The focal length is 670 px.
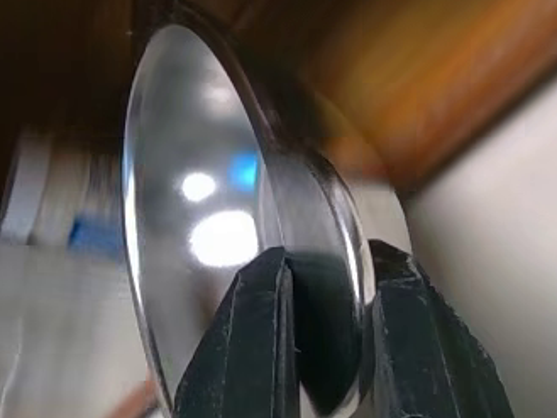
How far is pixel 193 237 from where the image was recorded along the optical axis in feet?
0.691

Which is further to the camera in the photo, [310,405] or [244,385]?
[310,405]

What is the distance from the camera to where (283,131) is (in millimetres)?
109

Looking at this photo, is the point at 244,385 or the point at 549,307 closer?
the point at 244,385

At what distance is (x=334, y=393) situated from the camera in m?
0.099

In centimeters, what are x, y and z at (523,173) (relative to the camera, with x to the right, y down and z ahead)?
(6.3, -0.9, 17.5)

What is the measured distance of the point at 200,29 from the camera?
14.0cm

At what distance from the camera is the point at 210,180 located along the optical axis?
0.206 meters

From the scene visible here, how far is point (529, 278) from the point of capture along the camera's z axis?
0.541 feet

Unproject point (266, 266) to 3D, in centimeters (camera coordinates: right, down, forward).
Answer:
(-0.2, 0.9, 10.7)

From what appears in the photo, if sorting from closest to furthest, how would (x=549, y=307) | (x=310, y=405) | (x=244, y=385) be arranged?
(x=244, y=385) < (x=310, y=405) < (x=549, y=307)

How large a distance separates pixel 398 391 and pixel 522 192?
4.41 inches

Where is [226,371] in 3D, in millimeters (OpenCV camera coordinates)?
(-6, 20, 82)

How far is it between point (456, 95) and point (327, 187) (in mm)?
105

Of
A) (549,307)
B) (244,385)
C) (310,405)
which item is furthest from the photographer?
(549,307)

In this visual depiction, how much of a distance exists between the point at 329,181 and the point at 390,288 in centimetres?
1.8

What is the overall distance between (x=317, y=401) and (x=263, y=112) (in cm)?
4.8

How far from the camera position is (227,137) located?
19.9 cm

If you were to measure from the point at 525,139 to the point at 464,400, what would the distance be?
0.118m

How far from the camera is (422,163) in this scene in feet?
0.668

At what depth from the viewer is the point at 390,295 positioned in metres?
0.091
